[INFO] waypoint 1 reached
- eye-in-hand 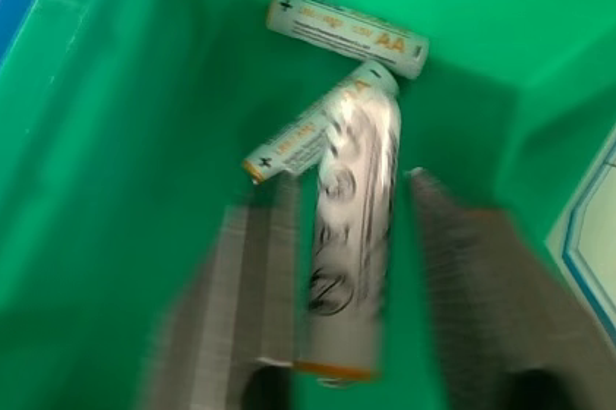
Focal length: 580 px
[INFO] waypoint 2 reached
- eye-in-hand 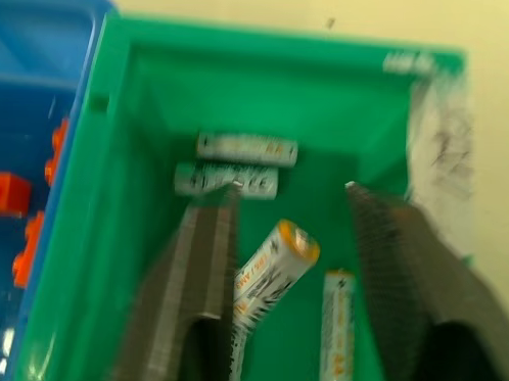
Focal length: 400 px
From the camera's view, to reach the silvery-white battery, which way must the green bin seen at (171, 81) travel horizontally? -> Right.
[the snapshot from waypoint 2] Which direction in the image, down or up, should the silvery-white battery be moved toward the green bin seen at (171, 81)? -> Up.
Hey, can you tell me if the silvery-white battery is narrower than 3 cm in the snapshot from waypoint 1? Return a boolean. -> True
